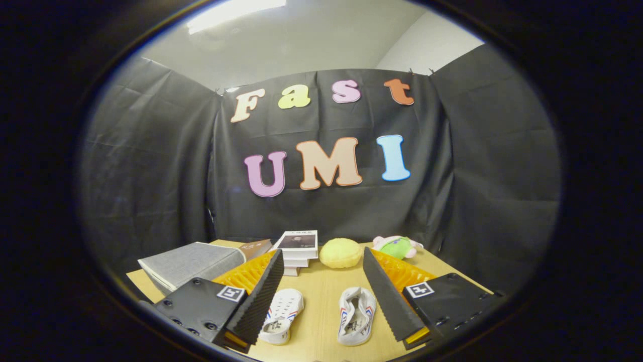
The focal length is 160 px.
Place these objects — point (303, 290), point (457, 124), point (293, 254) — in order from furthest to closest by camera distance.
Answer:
1. point (457, 124)
2. point (293, 254)
3. point (303, 290)

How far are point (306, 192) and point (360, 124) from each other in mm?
640

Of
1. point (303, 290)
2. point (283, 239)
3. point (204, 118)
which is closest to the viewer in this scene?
point (303, 290)

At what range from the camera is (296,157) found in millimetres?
1059

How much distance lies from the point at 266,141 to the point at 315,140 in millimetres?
356

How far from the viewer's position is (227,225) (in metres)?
1.059

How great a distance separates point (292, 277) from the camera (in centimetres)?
52.1

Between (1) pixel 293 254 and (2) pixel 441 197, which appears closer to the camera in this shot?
(1) pixel 293 254

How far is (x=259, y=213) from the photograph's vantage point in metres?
1.058

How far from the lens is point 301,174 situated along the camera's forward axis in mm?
1054

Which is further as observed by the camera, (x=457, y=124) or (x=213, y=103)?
(x=213, y=103)

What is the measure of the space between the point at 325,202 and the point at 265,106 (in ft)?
3.157

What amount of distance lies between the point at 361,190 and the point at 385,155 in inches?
12.20

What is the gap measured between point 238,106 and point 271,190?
0.917 m

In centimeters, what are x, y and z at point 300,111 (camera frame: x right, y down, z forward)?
(-18.4, -62.9, 106.5)

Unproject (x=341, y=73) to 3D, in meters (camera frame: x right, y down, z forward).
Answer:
(0.131, -1.085, 1.054)

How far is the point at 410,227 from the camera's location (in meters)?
0.922

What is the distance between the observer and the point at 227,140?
107.9 centimetres

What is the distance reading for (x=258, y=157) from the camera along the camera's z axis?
108.1 cm

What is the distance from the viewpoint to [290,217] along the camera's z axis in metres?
1.055

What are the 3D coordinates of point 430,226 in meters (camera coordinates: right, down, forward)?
(0.664, 0.286, 0.874)

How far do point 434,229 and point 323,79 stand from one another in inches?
59.26

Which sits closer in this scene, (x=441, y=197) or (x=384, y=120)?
(x=441, y=197)
